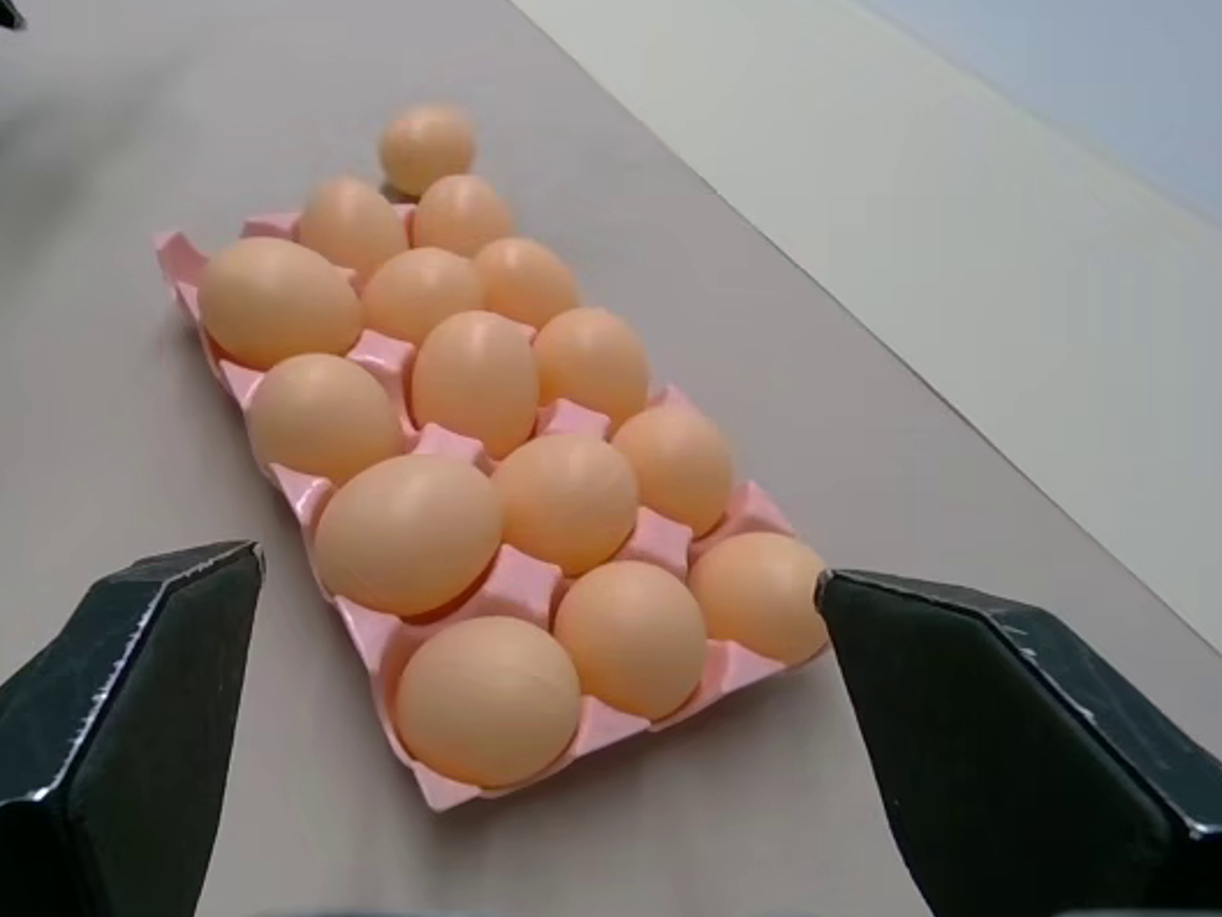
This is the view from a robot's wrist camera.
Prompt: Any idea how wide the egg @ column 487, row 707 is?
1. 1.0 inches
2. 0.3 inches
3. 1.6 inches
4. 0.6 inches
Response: 3

